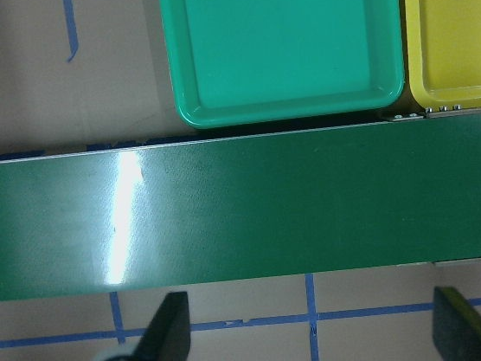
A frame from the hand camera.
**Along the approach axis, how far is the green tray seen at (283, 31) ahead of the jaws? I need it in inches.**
12.3 in

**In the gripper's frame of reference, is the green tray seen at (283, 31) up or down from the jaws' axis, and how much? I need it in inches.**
6.3 in up

